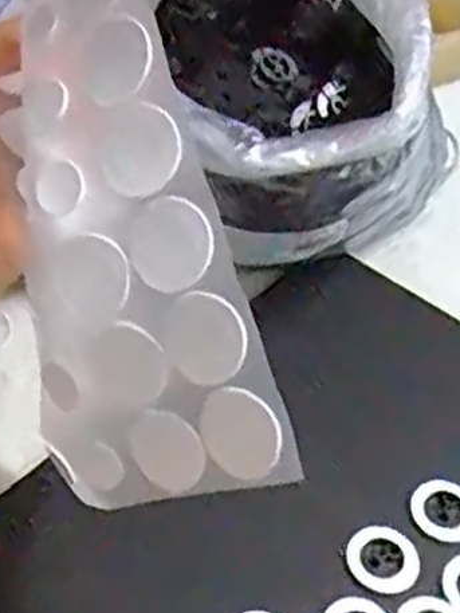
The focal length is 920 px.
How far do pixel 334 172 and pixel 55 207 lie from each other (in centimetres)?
14.1

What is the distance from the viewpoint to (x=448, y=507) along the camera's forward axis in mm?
402

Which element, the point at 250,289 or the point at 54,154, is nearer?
the point at 54,154

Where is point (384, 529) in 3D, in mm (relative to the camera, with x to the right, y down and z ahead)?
(64, 92, 392)

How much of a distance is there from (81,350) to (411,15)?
0.740ft

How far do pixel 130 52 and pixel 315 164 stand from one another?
0.439ft

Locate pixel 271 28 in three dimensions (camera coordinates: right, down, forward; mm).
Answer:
(22, -149, 488)

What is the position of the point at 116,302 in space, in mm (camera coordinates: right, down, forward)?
(-37, -1, 295)

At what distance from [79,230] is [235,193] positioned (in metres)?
0.121

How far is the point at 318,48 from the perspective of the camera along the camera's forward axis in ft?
1.591

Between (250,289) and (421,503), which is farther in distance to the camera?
(250,289)

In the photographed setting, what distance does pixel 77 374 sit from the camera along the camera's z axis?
31.2 cm

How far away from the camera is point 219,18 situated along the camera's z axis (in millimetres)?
491

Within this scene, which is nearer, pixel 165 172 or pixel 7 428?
pixel 165 172

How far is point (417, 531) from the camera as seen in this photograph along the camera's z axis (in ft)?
1.294

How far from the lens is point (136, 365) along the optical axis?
0.994 ft

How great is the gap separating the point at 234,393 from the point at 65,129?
0.334 ft

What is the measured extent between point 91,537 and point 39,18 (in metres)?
0.209

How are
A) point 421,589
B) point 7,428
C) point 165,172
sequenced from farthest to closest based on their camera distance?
1. point 7,428
2. point 421,589
3. point 165,172

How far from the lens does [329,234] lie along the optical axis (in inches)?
17.48

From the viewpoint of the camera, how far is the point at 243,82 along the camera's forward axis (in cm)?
46.6

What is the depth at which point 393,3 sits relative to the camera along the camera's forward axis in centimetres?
42.5

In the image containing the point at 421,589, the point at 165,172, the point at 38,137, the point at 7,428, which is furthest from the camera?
the point at 7,428
